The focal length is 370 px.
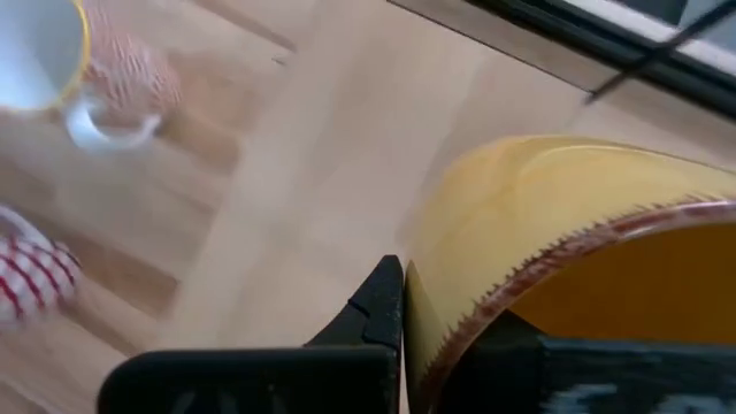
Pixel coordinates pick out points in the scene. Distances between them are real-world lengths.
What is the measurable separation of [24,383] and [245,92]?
34.1 centimetres

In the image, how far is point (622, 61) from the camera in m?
0.26

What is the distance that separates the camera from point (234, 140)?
1.037ft

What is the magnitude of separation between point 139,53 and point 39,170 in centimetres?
17.4

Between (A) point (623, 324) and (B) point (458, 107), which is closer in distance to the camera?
(A) point (623, 324)

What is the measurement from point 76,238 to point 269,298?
211 mm

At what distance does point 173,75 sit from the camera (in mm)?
322

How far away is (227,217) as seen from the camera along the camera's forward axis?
0.894 ft

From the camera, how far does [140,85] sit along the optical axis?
268 mm

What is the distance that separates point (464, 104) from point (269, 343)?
8.51 inches

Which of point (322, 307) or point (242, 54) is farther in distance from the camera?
point (242, 54)

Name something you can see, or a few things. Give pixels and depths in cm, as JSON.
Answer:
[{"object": "yellow glazed mug", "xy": [575, 247], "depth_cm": 5.8}]

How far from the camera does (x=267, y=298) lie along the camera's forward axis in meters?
0.27

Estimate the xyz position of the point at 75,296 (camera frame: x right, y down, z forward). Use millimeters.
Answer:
(-274, 81, 339)

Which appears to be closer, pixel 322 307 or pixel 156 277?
pixel 322 307

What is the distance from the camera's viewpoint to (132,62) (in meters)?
0.26

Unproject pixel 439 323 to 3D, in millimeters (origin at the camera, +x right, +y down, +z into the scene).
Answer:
(12, 21, 67)

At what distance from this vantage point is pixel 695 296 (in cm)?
10.8
